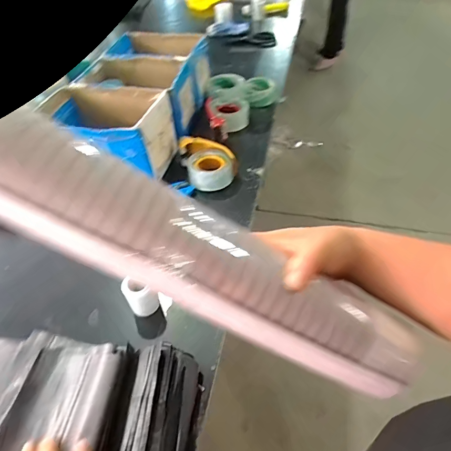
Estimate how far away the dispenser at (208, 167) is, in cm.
81.8
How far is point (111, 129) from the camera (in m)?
0.75
